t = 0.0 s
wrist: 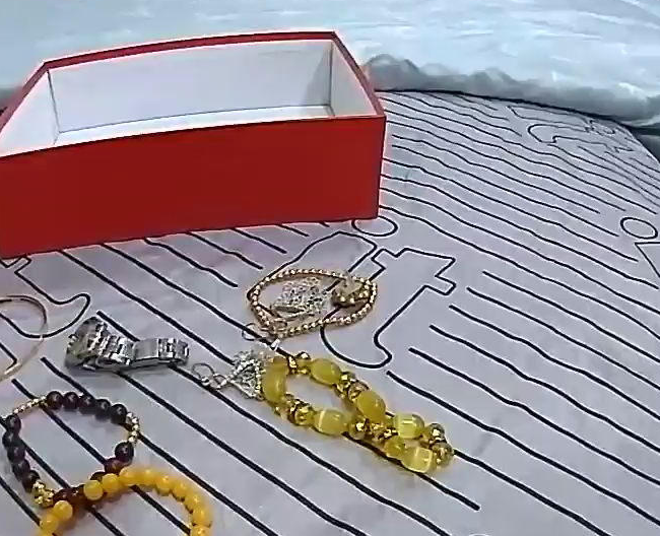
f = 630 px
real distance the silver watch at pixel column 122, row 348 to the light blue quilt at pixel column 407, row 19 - 49.8 centimetres
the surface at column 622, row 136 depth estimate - 53.1 centimetres
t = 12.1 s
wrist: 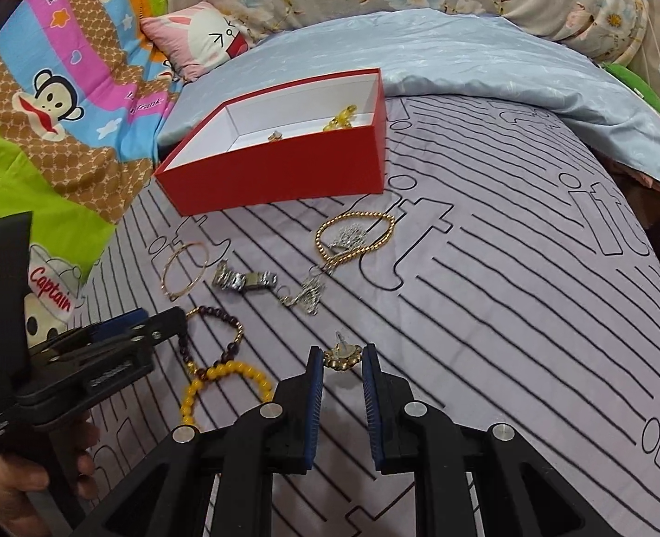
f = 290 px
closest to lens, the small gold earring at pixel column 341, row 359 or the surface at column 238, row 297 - the small gold earring at pixel column 341, row 359
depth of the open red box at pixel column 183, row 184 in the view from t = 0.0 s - 33.2 centimetres
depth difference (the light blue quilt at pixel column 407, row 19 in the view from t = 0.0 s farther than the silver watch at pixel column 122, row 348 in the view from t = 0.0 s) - 36.0 centimetres
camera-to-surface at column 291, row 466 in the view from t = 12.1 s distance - 6.1 centimetres
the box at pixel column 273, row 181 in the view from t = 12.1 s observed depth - 24.5 centimetres
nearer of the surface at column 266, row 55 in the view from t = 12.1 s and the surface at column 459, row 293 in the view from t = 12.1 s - the surface at column 459, row 293 in the view from t = 12.1 s
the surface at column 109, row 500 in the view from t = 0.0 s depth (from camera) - 22.0 centimetres
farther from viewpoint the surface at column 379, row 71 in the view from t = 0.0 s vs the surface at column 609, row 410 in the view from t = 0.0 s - the surface at column 379, row 71 in the view from t = 0.0 s
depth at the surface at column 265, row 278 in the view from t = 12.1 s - 21.0 centimetres
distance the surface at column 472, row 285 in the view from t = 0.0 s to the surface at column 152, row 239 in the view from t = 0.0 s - 17.9 centimetres
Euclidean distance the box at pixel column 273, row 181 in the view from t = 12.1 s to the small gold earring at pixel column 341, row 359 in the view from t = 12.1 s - 17.7 centimetres
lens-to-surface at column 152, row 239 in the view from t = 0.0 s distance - 35.1 centimetres
